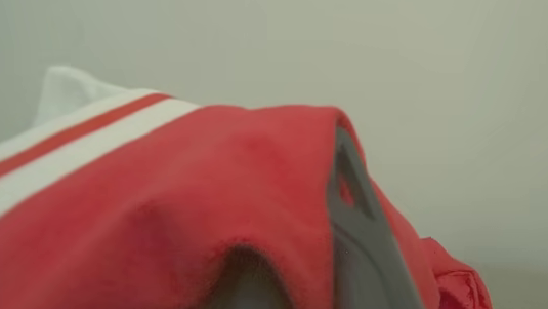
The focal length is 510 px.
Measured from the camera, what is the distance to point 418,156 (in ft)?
2.148

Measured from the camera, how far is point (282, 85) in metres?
0.640

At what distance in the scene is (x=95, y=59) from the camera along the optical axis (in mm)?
655

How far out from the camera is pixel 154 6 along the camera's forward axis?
62.1 cm

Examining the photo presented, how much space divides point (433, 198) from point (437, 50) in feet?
0.683

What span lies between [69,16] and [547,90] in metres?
0.612

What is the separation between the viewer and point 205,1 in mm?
611

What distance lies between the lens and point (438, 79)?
611 millimetres

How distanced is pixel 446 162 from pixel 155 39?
1.353ft

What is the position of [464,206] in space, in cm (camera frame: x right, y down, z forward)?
(26.9, 7.5, 67.5)

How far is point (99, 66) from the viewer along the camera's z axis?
0.658 meters

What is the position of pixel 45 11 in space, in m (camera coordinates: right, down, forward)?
(-0.280, -0.177, 0.639)

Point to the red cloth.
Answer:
(87, 255)

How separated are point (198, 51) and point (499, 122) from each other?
40.1 cm

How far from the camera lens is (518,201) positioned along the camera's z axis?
66.2 cm
